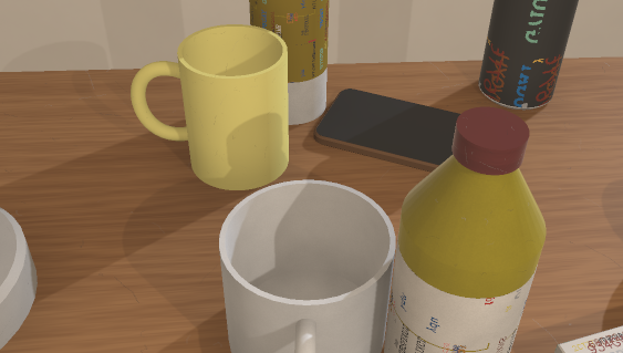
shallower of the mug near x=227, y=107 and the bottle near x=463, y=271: the bottle
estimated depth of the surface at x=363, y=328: 353 millimeters
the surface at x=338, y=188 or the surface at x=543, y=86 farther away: the surface at x=543, y=86
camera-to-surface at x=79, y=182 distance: 508 millimeters
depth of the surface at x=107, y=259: 451 millimeters
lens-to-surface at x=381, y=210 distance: 376 millimeters
